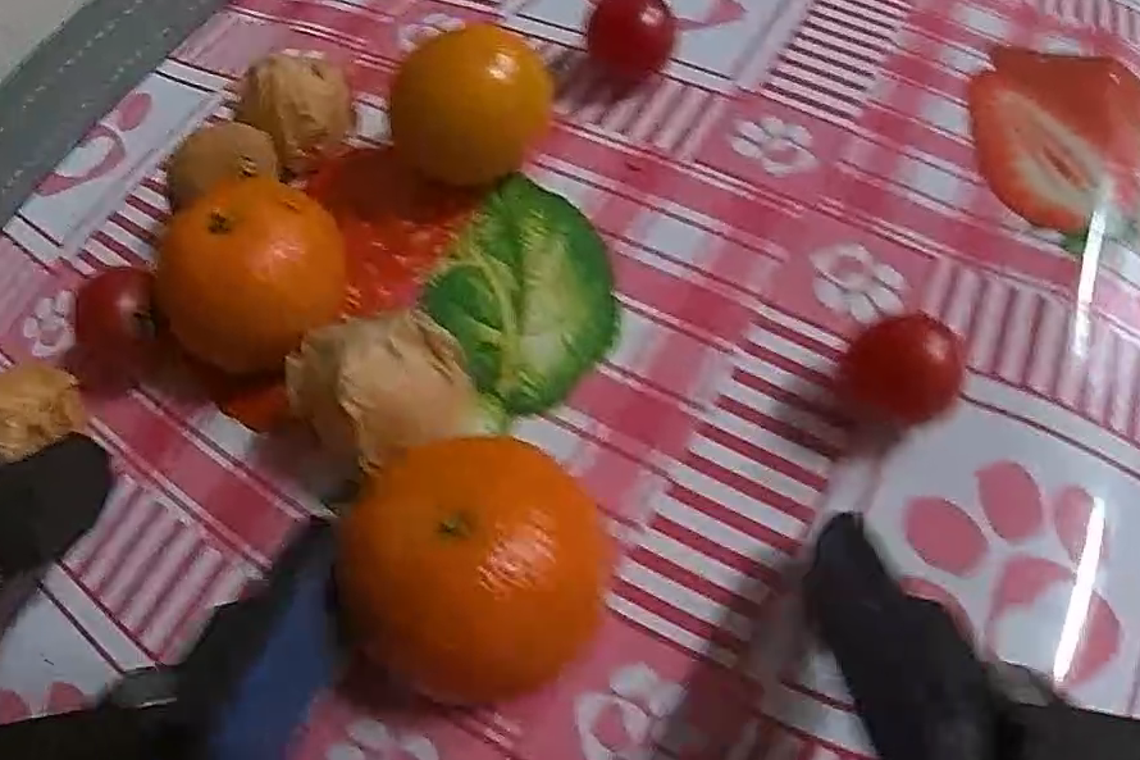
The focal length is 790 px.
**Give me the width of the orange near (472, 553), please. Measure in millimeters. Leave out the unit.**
36

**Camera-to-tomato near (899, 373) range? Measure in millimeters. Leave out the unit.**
122

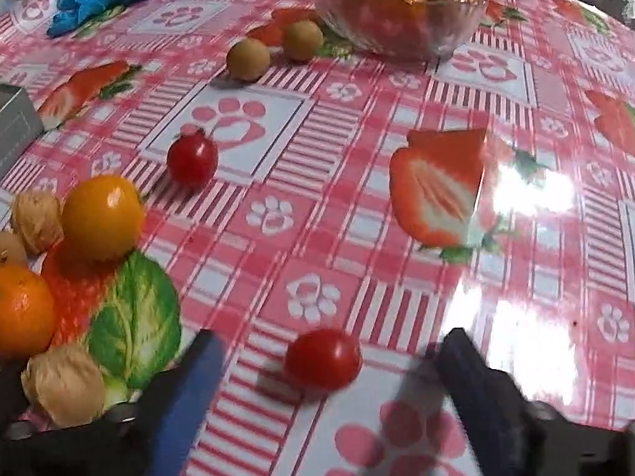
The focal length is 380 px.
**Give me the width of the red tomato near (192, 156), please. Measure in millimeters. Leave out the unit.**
24

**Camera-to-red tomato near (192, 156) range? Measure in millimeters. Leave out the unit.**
151

